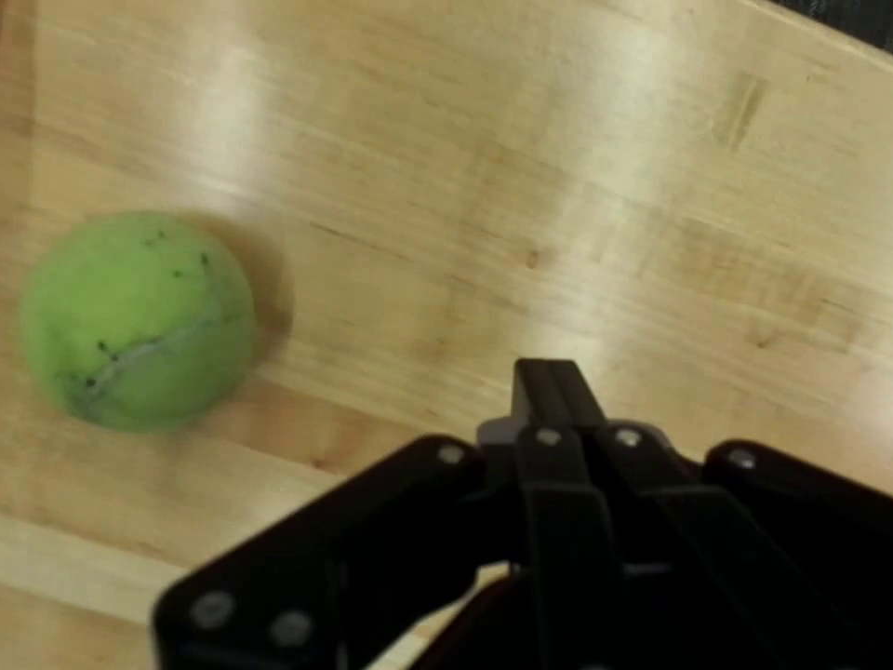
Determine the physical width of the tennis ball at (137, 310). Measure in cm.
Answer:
Best guess: 7 centimeters.
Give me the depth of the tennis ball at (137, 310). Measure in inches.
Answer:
Maybe 8 inches.
